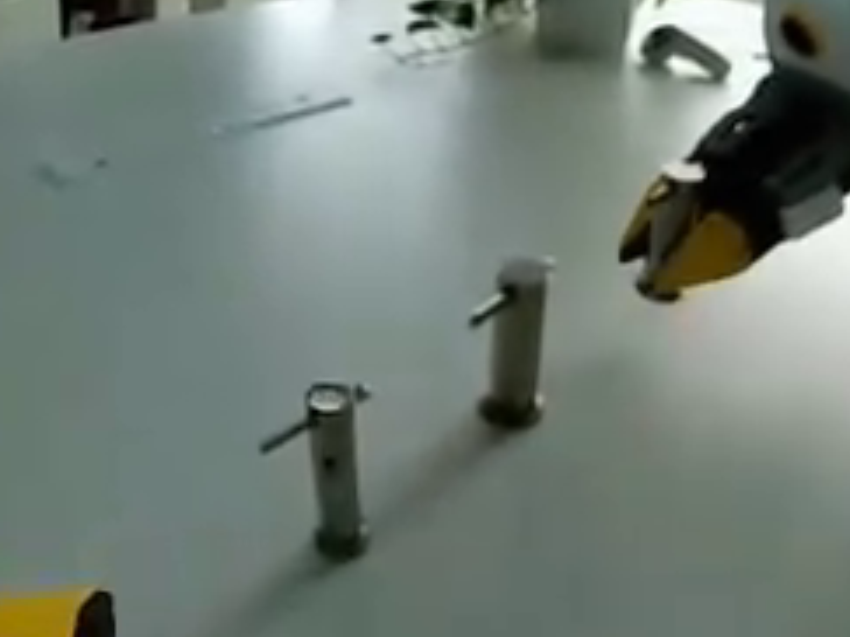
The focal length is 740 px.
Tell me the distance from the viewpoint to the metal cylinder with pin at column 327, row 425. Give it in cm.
Roughly 20.1 centimeters
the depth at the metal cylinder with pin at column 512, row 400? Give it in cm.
Roughly 29.0 centimeters
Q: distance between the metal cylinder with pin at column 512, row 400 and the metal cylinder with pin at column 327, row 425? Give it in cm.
Roughly 10.4 centimeters
